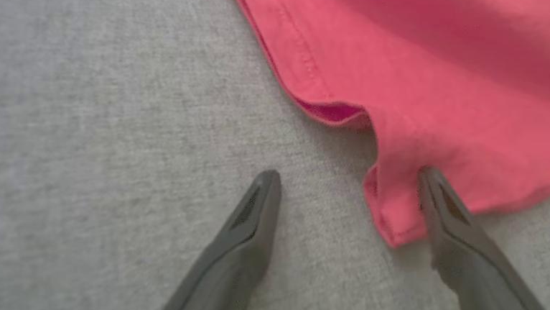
### Depth reading at point x=528, y=229 (cm)? Reply in plain English.
Roughly 11.3 cm.

### Give me the direct distance from point x=500, y=86 to point x=349, y=262. Answer in cm. Reply in plain English.
About 12.4 cm, straight-line.

### Compared with point x=500, y=86, is point x=398, y=267 farther from the camera?
No.

### At what distance from the camera does point x=141, y=302 appear (cm)? Reply in plain English.
It's about 8.4 cm away.

### Tell me the distance from the camera to point x=349, y=262. Answer in cm. Reply in plain English.
The depth is 9.6 cm.

### Please give distance of point x=141, y=302 from point x=120, y=242. Answer in cm. Reply in plain English.
roughly 1.5 cm

